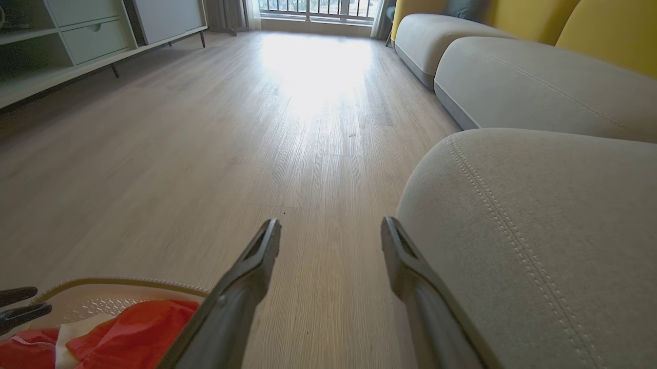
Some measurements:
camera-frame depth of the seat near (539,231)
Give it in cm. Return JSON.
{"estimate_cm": 22.2}
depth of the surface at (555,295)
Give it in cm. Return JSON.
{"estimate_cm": 18.3}
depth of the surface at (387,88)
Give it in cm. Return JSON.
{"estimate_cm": 162.5}
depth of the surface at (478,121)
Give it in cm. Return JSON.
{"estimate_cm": 97.3}
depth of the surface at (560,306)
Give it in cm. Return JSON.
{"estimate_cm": 17.7}
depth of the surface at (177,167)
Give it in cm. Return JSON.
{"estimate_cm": 85.8}
